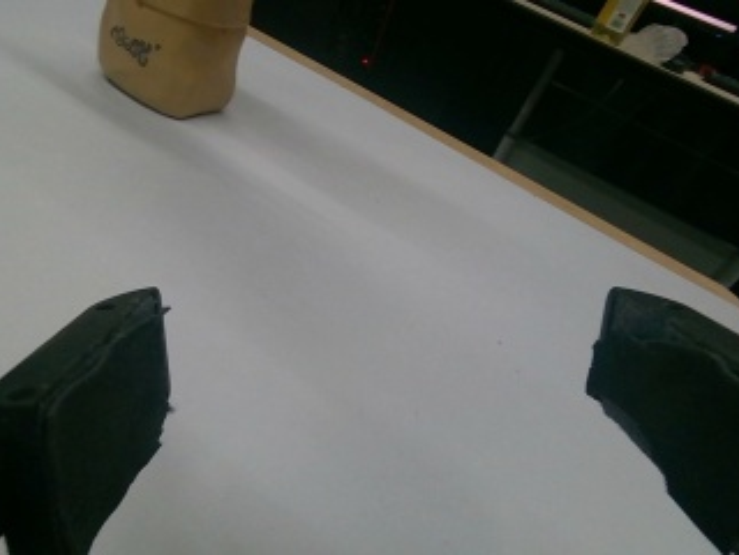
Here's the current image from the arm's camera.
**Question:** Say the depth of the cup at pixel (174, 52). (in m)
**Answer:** It's about 0.274 m away.

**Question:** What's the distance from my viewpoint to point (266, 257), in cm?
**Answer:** Maybe 22.9 cm.

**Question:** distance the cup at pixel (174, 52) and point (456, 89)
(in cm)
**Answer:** It's about 153.7 cm.

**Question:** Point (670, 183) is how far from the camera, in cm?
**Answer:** Approximately 153.3 cm.

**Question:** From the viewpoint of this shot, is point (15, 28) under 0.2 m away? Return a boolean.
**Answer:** False

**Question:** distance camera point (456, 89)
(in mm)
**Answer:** About 1676 mm.

